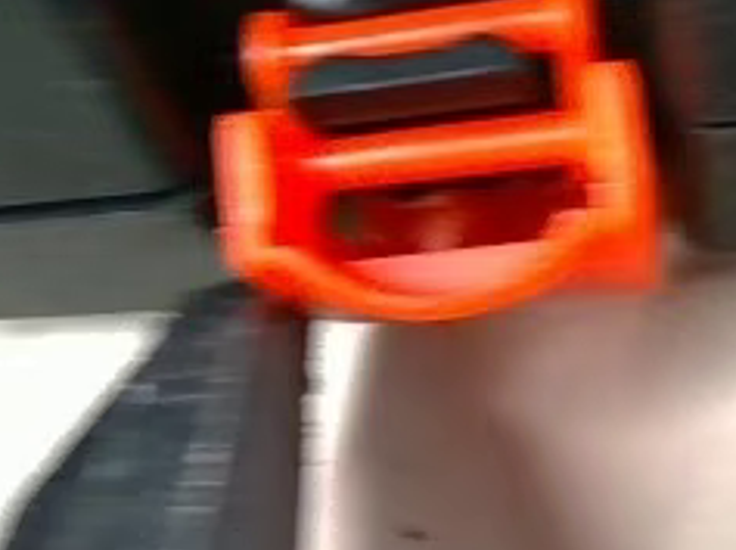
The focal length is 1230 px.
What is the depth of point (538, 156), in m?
0.089
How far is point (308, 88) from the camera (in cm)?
8.7
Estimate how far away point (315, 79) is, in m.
0.087
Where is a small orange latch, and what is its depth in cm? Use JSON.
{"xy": [436, 147], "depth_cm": 9.0}
